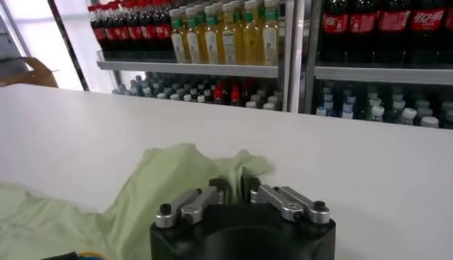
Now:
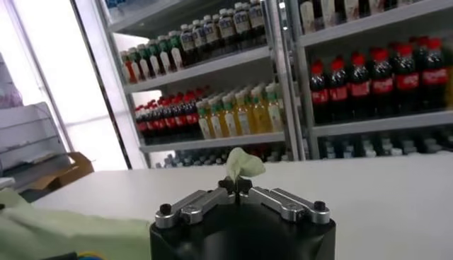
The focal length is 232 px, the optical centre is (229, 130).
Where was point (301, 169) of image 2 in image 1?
[298, 130]
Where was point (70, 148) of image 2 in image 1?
[25, 51]
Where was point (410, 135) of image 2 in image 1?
[425, 92]
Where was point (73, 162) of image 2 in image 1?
[31, 69]
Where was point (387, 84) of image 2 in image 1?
[434, 18]
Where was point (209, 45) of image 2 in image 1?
out of view
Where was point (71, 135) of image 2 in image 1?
[24, 35]
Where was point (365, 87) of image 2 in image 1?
[401, 20]
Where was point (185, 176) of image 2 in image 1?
[123, 111]
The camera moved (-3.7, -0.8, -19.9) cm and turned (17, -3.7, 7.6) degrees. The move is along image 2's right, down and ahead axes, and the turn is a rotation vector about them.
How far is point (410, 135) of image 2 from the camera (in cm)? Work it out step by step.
In image 1: (425, 92)
Lens distortion: small
Corrected for the turn = (425, 92) rotated by (-17, 3.7, -7.6) degrees = (445, 133)
Parallax in x = 445 − 410 = 35 px
Pixels from centre = 445 − 229 = 216 px
Depth = (focal length × move right − pixels from centre × move ahead) ÷ parallax = (232 × (-3.7) − 216 × (-19.9)) ÷ 35 = (-858.4 − (-4298.4)) ÷ 35 = 3440 ÷ 35 = 98.3 cm
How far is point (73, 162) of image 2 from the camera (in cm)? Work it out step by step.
In image 1: (31, 69)
Lens distortion: small
Corrected for the turn = (31, 69) rotated by (-17, 3.7, -7.6) degrees = (57, 164)
Parallax in x = 57 − 73 = -16 px
Pixels from centre = 57 − 229 = -172 px
Depth = (focal length × move right − pixels from centre × move ahead) ÷ parallax = (232 × (-3.7) − (-172) × (-19.9)) ÷ (-16) = (-858.4 − 3422.8) ÷ (-16) = -4281.2 ÷ (-16) = 267.6 cm
